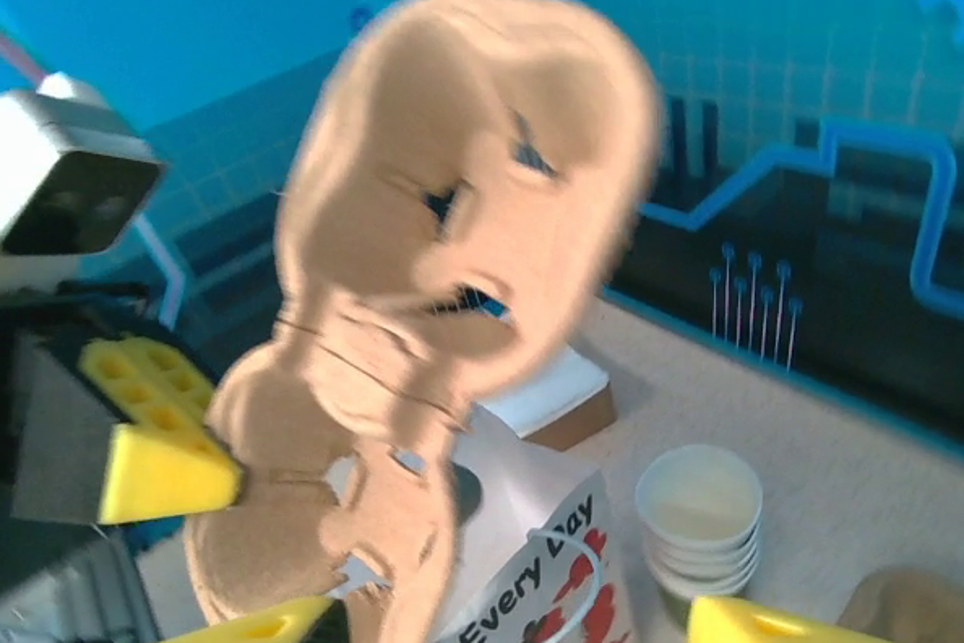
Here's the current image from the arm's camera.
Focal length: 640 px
Is the brown pulp cup carrier at pixel (512,104) farther from the gripper's fingertips than 0.2 m, taking the shortest straight path? (yes/no) -> No
To end up at the brown pulp cup carrier at pixel (512,104), does the bag at pixel (526,588) have to move farther from the camera or closer to it? -> Closer
Answer down or up: on screen, which way is the brown pulp cup carrier at pixel (512,104) from the bag at pixel (526,588)? -> Up
